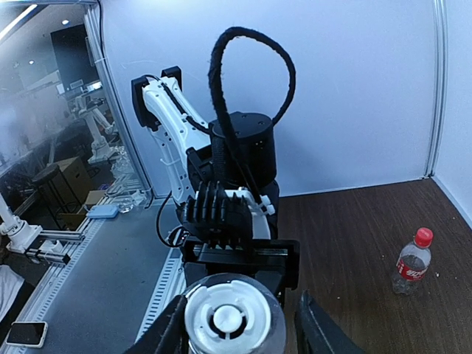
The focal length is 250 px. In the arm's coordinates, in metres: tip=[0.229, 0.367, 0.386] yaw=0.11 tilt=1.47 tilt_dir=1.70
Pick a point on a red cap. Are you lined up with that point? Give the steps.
Red cap: pixel (423, 239)
Going straight down, the gripper lands at: (243, 309)
Error right in the picture ≈ 0.267 m
Error up in the picture ≈ 0.178 m
Picture right, in the arm's axes = (cos(yaw), sin(yaw)) = (cos(0.11), sin(0.11)) = (0.994, 0.110)
Picture up, in the arm's axes = (-sin(yaw), cos(yaw)) = (-0.110, 0.994)
Move = error right × picture right + error up × picture up = 0.267 × (0.994, 0.110) + 0.178 × (-0.110, 0.994) = (0.246, 0.206) m
New position = tip + move = (0.229, 0.367) + (0.246, 0.206) = (0.475, 0.573) m
Length of the move = √(0.246² + 0.206²) = 0.321 m
Lined up (within 0.02 m)? 0.321 ≥ 0.02, so no
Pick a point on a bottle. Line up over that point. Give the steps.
Bottle: pixel (414, 261)
Going straight down, the gripper lands at: (243, 309)
Error right in the picture ≈ 0.261 m
Error up in the picture ≈ 0.174 m
Picture right, in the arm's axes = (cos(yaw), sin(yaw)) = (cos(0.11), sin(0.11)) = (0.994, 0.110)
Picture up, in the arm's axes = (-sin(yaw), cos(yaw)) = (-0.110, 0.994)
Move = error right × picture right + error up × picture up = 0.261 × (0.994, 0.110) + 0.174 × (-0.110, 0.994) = (0.240, 0.202) m
New position = tip + move = (0.229, 0.367) + (0.240, 0.202) = (0.469, 0.569) m
Length of the move = √(0.240² + 0.202²) = 0.314 m
Already lined up (within 0.02 m)? 0.314 ≥ 0.02, so no
